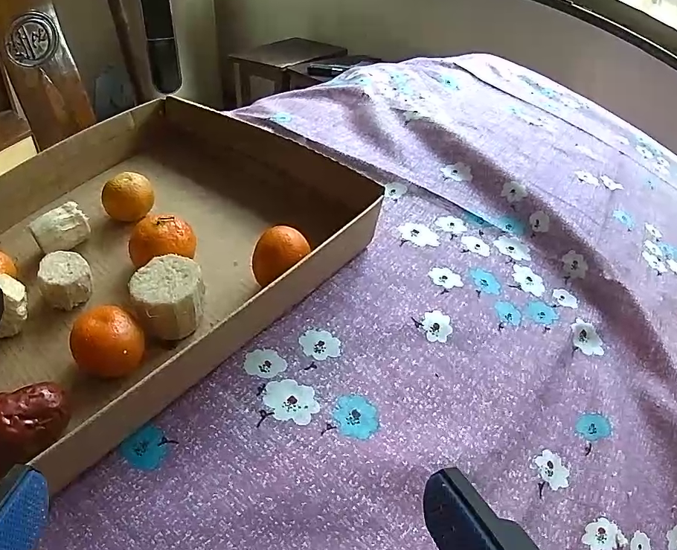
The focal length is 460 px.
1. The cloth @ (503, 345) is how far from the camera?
24.1cm
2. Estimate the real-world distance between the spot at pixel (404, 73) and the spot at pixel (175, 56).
149.2cm
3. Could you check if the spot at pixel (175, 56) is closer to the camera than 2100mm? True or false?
true
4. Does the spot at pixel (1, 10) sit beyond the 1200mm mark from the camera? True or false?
false
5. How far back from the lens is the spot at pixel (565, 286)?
28.5cm
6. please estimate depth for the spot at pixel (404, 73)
50.9cm
